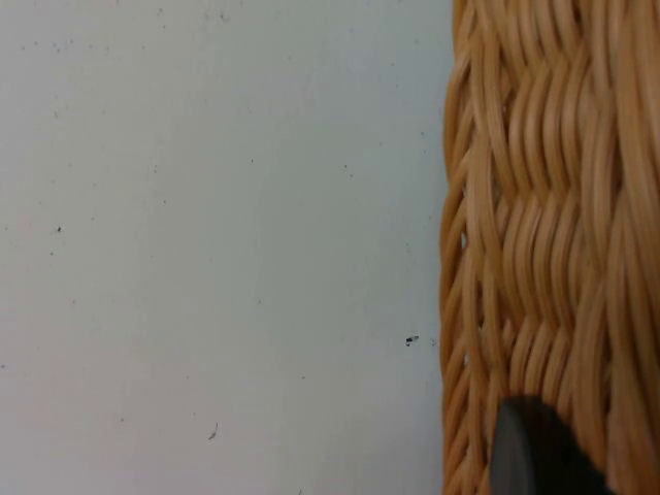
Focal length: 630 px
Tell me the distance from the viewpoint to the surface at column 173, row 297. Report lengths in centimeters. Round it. 21 centimeters
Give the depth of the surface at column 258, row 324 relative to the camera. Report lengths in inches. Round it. 9 inches
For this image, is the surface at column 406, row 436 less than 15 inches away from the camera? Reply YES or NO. YES
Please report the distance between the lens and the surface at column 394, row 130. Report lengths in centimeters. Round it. 26 centimeters
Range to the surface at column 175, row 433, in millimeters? 215 millimeters
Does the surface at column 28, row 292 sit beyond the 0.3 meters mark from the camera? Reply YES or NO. NO
